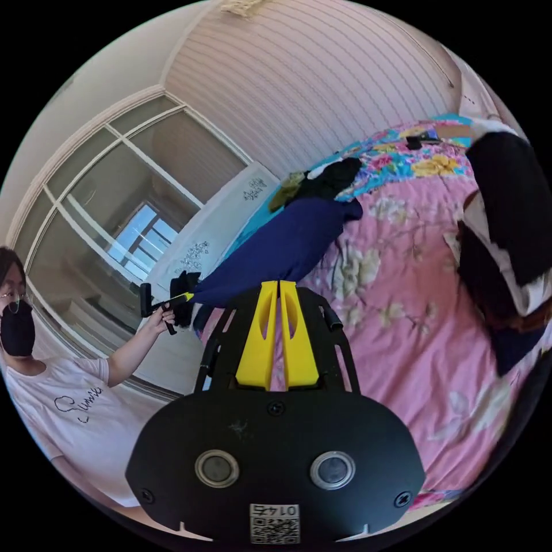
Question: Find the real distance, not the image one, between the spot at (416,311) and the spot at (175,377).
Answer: 198.2 centimetres

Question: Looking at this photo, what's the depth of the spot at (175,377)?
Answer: 134.8 centimetres

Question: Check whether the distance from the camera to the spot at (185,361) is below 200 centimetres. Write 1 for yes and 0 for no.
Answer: 1

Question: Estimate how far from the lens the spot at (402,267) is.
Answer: 31.4 centimetres

